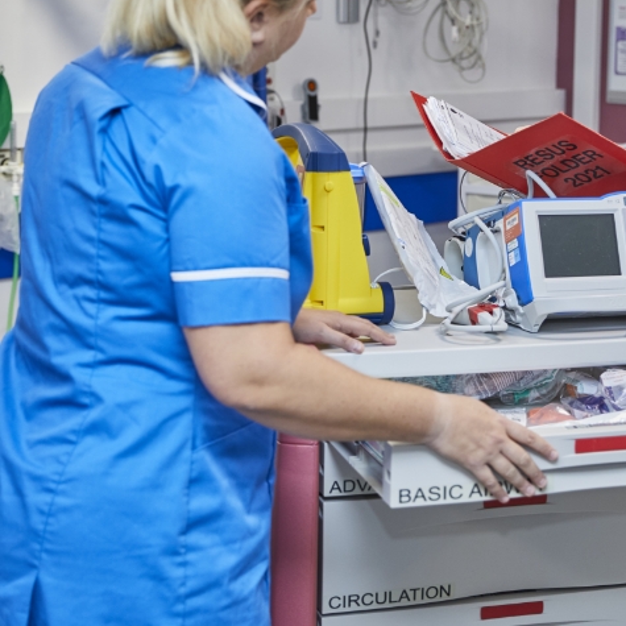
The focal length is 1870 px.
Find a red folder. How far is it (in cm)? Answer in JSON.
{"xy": [567, 162], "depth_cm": 298.0}
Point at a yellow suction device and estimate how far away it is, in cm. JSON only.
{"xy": [335, 227], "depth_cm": 287.1}
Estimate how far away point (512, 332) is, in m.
2.883
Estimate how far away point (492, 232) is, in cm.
295.8
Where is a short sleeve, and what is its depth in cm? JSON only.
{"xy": [226, 224], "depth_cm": 238.1}
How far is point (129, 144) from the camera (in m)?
2.418
